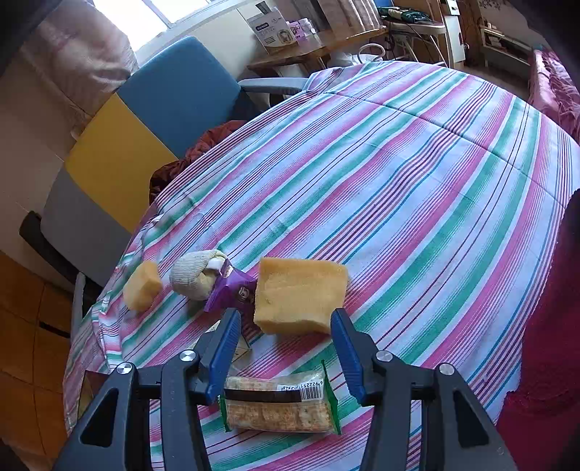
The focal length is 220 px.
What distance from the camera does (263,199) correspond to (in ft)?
0.928

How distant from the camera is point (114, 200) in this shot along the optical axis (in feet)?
2.290

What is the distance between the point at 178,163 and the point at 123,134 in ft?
1.247

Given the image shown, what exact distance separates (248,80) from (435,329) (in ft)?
3.211

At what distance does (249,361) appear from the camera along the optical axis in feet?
0.626

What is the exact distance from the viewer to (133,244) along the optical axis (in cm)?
38.8

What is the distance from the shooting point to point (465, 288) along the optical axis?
0.132m

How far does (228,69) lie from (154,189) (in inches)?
31.75

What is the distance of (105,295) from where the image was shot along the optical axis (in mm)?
396

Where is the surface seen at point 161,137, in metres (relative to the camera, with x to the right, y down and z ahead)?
(-0.467, -0.437, 0.667)

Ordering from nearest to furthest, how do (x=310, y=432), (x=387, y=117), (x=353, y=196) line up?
(x=310, y=432), (x=353, y=196), (x=387, y=117)

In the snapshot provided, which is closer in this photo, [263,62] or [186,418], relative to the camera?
[186,418]

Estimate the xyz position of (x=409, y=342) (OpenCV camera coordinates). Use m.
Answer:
(0.092, 0.066, 0.138)

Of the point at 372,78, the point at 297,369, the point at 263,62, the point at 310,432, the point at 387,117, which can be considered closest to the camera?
the point at 310,432

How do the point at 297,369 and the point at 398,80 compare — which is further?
the point at 398,80

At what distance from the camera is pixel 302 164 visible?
0.926 feet

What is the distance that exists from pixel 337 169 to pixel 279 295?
17.0 centimetres

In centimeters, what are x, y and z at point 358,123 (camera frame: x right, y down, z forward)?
(10.8, -19.1, 27.5)

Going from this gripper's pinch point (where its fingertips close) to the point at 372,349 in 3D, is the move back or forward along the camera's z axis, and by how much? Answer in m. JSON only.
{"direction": "back", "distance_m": 0.047}

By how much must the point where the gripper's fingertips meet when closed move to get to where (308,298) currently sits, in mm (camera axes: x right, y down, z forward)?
(16, -4, 30)

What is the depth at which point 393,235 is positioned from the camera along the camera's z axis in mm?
184

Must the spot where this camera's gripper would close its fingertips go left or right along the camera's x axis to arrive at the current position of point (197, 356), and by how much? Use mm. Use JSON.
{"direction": "left", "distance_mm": 35}

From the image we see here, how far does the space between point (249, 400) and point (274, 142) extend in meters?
0.354

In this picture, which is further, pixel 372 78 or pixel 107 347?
pixel 372 78

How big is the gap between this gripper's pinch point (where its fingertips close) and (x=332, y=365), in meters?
0.069

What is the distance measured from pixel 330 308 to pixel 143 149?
2.879ft

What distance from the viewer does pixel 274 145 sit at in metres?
0.333
